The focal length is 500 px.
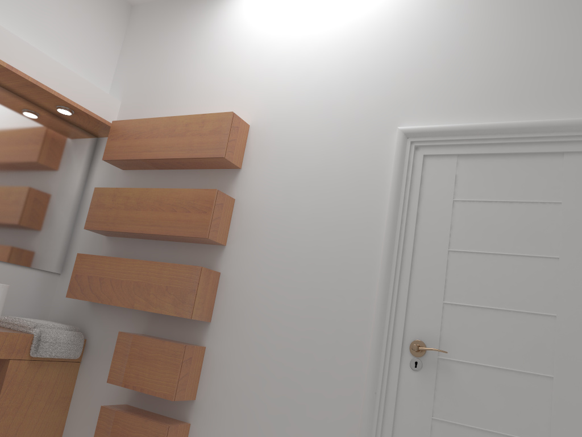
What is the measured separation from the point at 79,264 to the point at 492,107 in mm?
2204

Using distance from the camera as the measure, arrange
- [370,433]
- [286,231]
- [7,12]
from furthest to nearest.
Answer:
[7,12] > [286,231] > [370,433]

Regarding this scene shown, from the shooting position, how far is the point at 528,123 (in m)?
1.96

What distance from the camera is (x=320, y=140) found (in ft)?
8.01

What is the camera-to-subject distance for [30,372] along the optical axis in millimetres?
2503

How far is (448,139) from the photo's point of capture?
6.92ft

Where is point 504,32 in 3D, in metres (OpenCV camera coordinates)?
(0.92, -0.80, 2.16)

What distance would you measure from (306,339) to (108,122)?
1758mm

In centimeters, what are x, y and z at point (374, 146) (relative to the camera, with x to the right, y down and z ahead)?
(38, -33, 230)

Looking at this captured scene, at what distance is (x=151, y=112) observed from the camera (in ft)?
10.0

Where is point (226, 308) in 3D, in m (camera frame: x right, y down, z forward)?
(-0.31, 0.43, 2.42)

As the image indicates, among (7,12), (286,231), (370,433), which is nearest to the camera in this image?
(370,433)

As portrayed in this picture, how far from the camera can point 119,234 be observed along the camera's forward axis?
279 cm

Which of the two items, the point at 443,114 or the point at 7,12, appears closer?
the point at 443,114

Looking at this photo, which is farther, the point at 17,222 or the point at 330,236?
the point at 17,222

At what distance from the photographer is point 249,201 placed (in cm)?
254

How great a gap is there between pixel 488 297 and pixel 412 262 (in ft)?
1.05

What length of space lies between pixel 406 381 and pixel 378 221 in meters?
0.67

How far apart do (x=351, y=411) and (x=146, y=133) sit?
5.88 feet

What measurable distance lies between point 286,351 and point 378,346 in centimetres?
44

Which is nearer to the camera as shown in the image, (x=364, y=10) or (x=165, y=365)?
(x=165, y=365)

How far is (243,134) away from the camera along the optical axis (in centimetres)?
262

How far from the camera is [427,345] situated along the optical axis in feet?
6.40
